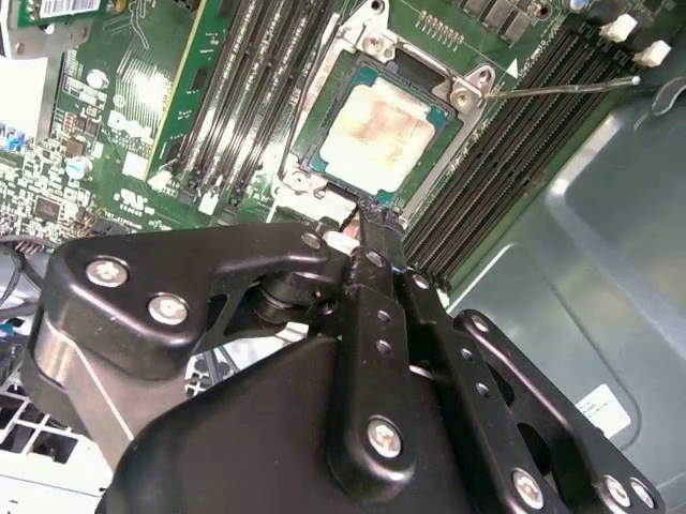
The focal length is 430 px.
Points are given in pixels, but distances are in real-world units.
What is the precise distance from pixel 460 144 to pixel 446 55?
41mm

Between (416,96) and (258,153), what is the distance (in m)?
0.077

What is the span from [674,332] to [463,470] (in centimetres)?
11.2

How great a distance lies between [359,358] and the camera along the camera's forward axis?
0.076 m

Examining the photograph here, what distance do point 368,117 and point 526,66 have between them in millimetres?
73

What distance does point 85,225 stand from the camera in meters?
0.224

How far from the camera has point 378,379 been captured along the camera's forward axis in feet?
0.240

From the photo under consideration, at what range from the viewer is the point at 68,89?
0.186m

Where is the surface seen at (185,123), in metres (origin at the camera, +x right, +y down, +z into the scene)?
(-0.067, -0.057, 0.183)

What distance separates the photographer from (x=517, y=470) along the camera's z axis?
6.8 cm

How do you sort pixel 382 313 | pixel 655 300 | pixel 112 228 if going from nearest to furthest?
1. pixel 382 313
2. pixel 655 300
3. pixel 112 228

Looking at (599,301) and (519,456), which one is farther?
(599,301)

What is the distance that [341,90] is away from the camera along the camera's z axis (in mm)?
187

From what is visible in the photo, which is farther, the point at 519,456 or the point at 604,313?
the point at 604,313

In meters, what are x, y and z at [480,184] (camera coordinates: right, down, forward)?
(0.070, -0.035, 0.214)

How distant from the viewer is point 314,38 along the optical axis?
0.176m

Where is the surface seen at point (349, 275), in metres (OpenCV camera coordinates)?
(0.002, 0.005, 0.112)

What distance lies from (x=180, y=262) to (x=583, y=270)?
0.546ft

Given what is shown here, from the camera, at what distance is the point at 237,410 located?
0.062m

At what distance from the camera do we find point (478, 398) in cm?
8.1

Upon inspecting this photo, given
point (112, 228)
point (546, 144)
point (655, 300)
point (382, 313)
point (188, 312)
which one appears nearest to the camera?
point (188, 312)

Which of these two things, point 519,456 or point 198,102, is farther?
point 198,102

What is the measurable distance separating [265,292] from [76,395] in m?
0.049
